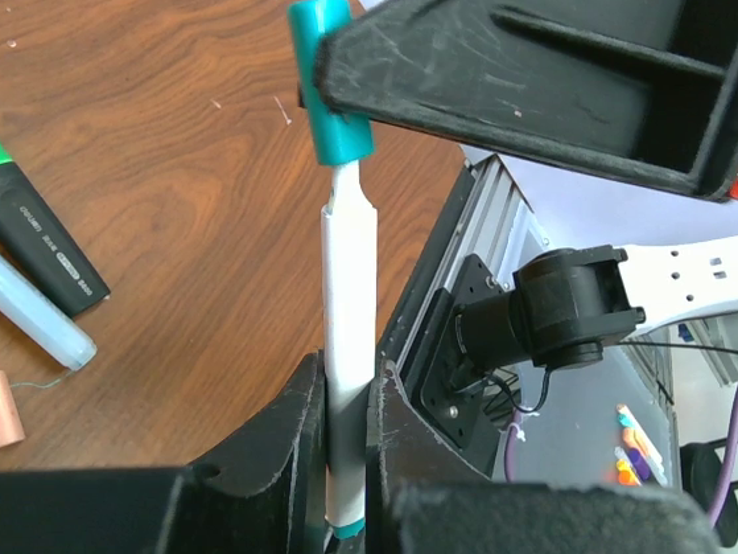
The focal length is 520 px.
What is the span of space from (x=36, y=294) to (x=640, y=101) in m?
0.237

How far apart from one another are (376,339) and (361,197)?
11.71 inches

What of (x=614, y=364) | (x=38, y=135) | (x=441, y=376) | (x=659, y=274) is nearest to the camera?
(x=38, y=135)

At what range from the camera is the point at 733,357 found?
3.958 feet

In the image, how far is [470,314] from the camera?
454 millimetres

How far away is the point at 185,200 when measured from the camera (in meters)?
0.315

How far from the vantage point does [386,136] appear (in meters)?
0.507

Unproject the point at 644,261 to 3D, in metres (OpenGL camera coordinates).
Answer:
(0.204, 0.012, -0.374)

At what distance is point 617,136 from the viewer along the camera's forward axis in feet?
0.358

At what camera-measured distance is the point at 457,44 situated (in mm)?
97

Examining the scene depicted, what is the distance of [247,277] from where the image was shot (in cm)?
33.0

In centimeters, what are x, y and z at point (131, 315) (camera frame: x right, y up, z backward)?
(-12.3, -2.0, -26.8)

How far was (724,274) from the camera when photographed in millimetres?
362

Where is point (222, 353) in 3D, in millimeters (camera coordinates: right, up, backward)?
(-85, -44, -299)

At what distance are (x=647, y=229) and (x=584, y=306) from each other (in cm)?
35.8

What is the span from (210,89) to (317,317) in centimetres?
17.4

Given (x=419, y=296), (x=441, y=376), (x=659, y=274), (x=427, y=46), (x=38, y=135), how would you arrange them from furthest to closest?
(x=419, y=296) > (x=441, y=376) > (x=659, y=274) > (x=38, y=135) > (x=427, y=46)

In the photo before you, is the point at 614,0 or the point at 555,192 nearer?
the point at 614,0

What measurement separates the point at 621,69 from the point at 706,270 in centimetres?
32.5

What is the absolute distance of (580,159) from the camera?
0.103 m

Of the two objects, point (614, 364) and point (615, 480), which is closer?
point (615, 480)

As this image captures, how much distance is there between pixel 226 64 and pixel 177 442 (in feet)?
0.873

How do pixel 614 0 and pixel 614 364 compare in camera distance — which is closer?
pixel 614 0
